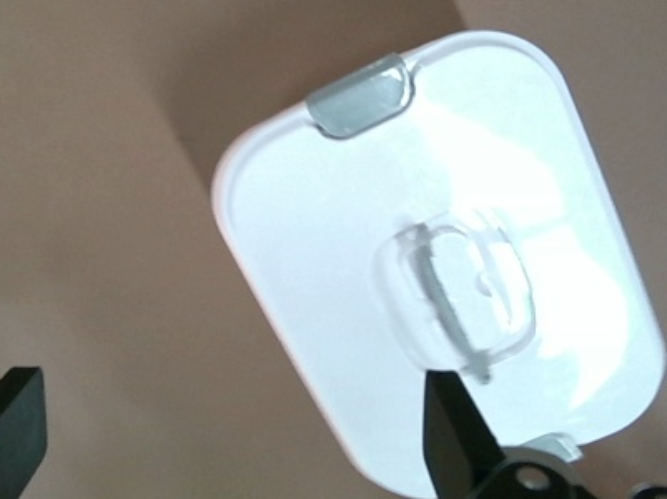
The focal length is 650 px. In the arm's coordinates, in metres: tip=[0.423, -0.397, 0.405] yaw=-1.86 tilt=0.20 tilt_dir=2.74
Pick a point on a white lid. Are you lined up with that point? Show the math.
White lid: at (419, 220)
Spot straight below the gripper: (267, 141)
Error right in the image ≈ 0.100 m
Error up in the image ≈ -0.057 m
Image right, in the arm's axes = (cos(yaw), sin(yaw)) = (cos(-1.86), sin(-1.86)) = (-0.285, -0.958)
Image up, in the arm's axes = (-sin(yaw), cos(yaw)) = (0.958, -0.285)
Move = error right · image right + error up · image up = 0.100 · (-0.285, -0.958) + (-0.057) · (0.958, -0.285) = (-0.083, -0.080) m
New position = tip + move = (0.423, -0.397) + (-0.083, -0.080) = (0.340, -0.477) m
Length of the move = √((-0.083)² + (-0.080)²) = 0.115 m
Lined up (within 0.02 m)? 0.115 ≥ 0.02, so no
